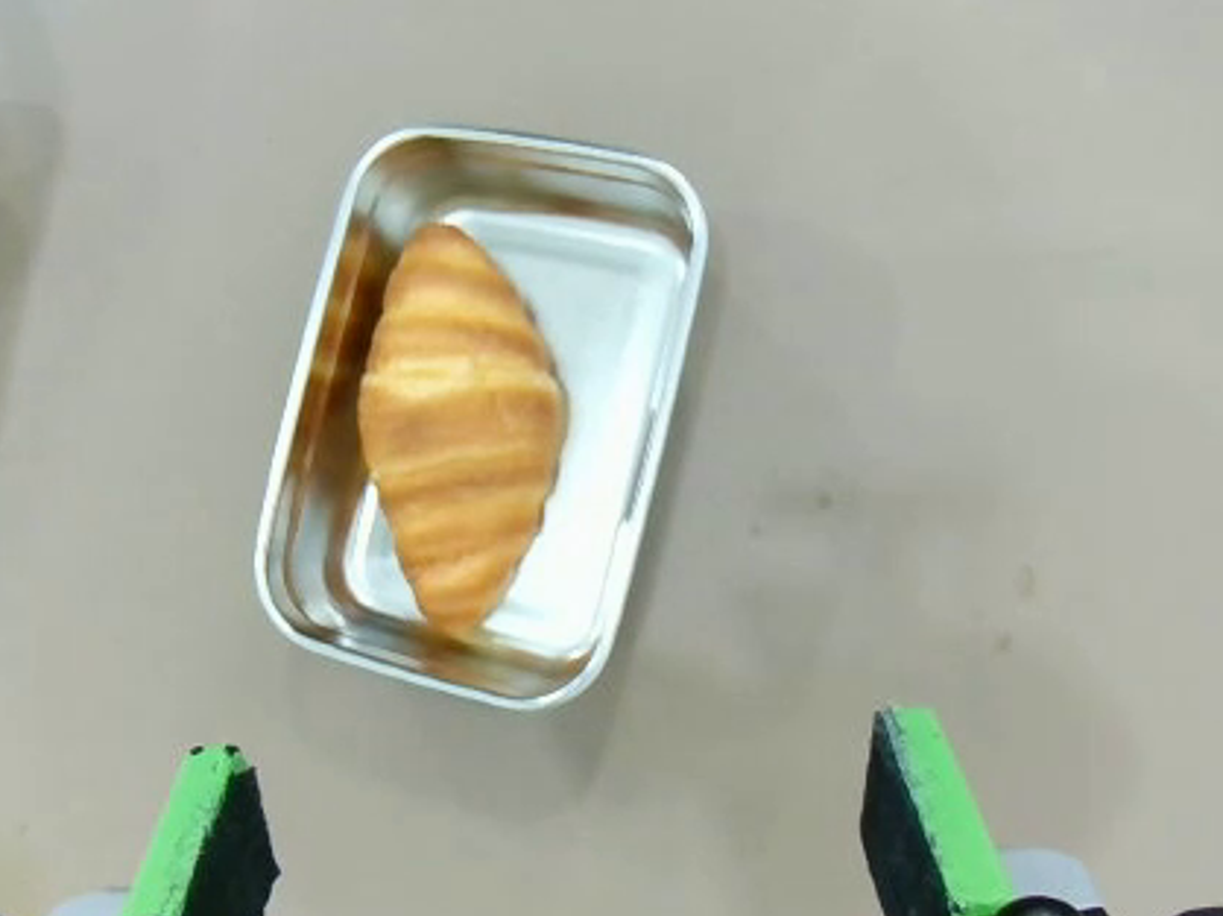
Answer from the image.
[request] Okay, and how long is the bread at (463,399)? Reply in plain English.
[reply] Tip to tip, the bread at (463,399) measures about 141 mm.
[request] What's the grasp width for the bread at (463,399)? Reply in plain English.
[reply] The breadth of the bread at (463,399) is about 70 mm.
